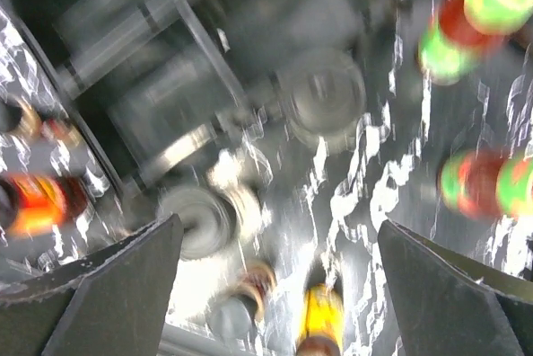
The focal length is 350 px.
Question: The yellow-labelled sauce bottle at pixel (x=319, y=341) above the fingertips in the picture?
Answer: no

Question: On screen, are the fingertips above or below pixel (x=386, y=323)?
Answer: above

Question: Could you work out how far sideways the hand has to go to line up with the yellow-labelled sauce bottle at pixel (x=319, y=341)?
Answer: right 1.2 inches

